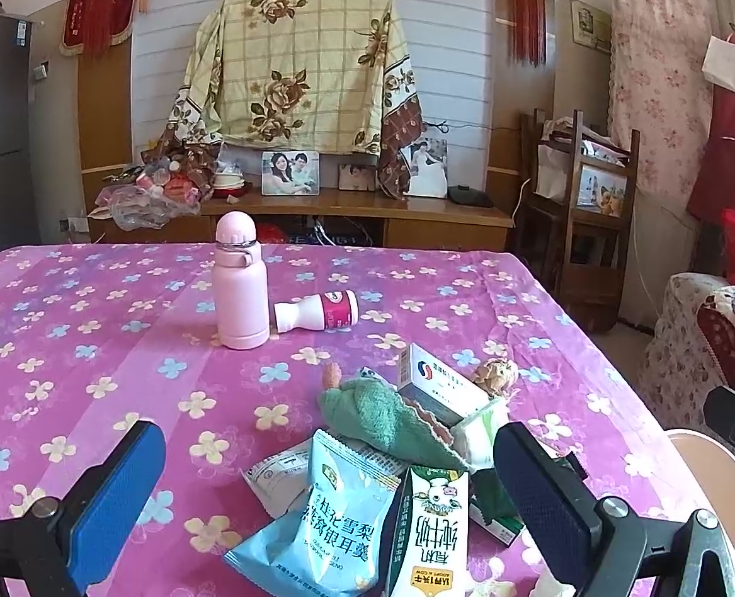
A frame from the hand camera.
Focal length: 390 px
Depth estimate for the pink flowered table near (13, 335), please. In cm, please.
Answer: 42.4
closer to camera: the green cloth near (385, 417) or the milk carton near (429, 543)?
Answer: milk carton
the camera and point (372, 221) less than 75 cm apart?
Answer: No
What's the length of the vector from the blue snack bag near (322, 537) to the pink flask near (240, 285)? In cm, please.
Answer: 30.7
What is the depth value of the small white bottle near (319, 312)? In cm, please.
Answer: 50.7
